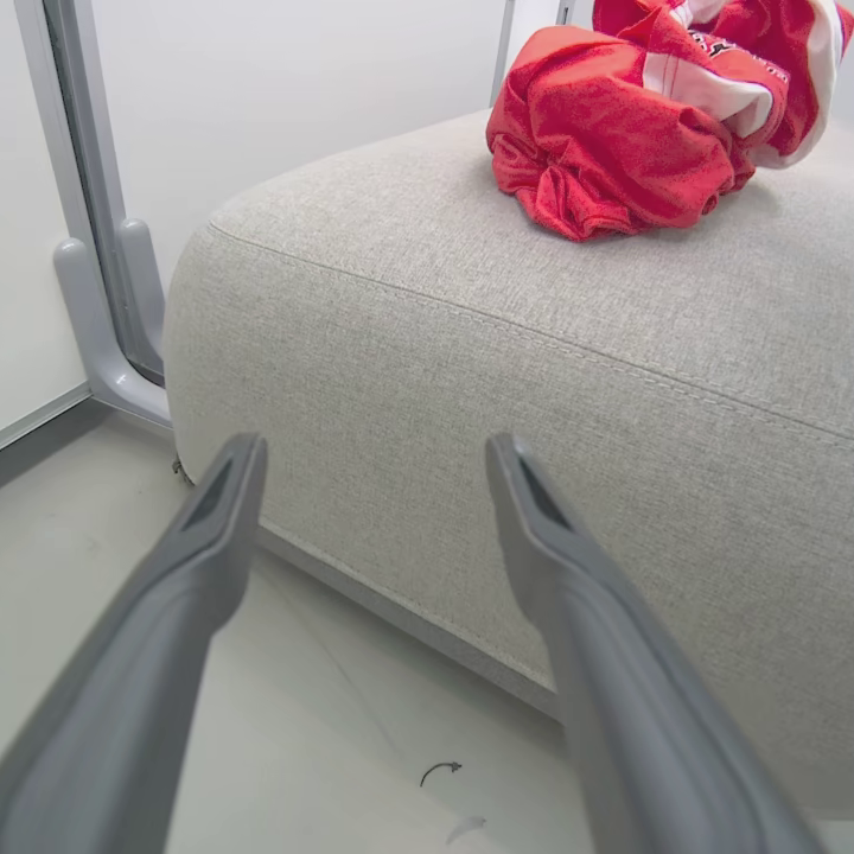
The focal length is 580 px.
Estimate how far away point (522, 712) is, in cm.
46.6
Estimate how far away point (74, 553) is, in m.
0.57
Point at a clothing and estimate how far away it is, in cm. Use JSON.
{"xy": [645, 106], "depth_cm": 28.4}
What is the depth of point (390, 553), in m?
0.38
